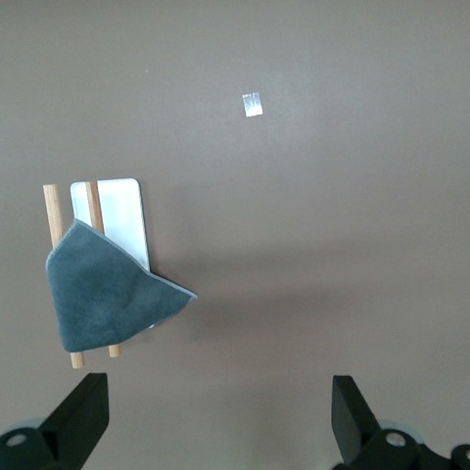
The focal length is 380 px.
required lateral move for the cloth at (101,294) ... Left.
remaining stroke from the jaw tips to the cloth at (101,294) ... 0.332 m.
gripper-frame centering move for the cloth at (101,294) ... Left 0.181 m and down 0.040 m.
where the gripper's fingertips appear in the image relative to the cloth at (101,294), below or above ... Below.
